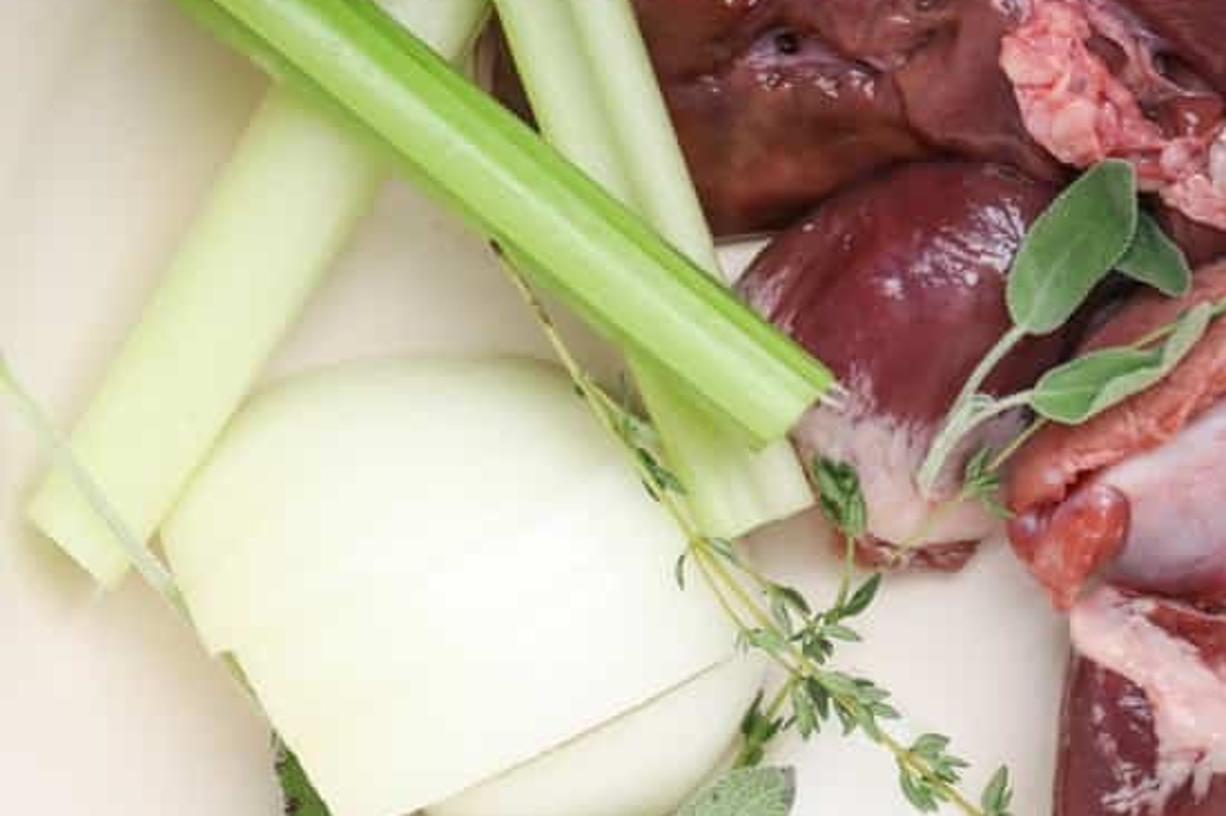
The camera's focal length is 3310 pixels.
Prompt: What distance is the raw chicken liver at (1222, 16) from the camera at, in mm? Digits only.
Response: 474

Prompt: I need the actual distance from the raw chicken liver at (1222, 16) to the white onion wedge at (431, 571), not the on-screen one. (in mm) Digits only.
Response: 139

